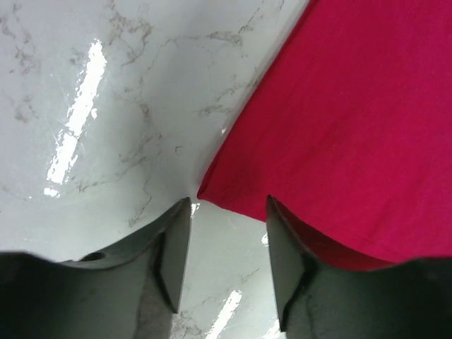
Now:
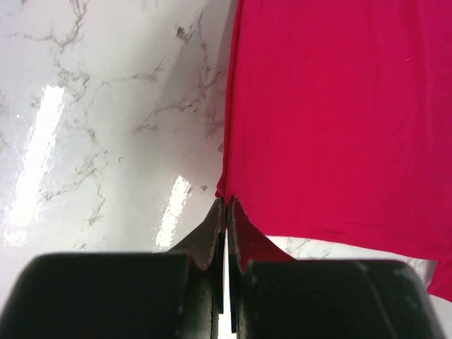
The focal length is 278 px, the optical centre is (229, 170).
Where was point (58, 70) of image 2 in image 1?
[110, 15]
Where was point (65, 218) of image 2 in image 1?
[100, 216]
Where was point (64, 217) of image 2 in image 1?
[99, 214]
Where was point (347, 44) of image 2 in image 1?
out of view
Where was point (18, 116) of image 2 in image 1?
[51, 75]
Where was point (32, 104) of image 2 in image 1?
[72, 61]
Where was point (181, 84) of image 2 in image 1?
[272, 53]
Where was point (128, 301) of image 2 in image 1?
on the gripper
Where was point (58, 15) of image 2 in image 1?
out of view
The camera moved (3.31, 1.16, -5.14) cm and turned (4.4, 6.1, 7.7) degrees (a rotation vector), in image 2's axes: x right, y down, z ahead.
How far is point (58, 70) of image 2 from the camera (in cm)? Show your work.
Match in image 1: (110, 15)
Lens distortion: small
Without the rotation = (110, 15) rotated by (-4.4, -6.1, -7.7) degrees = (59, 53)
Parallax in y = 53 - 70 = -17 px
Pixels from centre = 53 - 170 = -117 px
Depth = (focal length * move down - pixels from centre * move ahead) / parallax = (278 * 1.16 - (-117) * (-5.14)) / (-17) = (322.48 - 601.38) / (-17) = -278.9 / (-17) = 16.4 cm
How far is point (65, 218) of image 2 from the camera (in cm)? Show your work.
Match in image 1: (100, 216)
Lens distortion: small
Without the rotation = (100, 216) rotated by (-4.4, -6.1, -7.7) degrees = (69, 262)
Parallax in y = 262 - 218 = 44 px
Pixels from centre = 262 - 170 = 92 px
Depth = (focal length * move down - pixels from centre * move ahead) / parallax = (278 * 1.16 - 92 * (-5.14)) / 44 = (322.48 - (-472.88)) / 44 = 795.36 / 44 = 18.1 cm
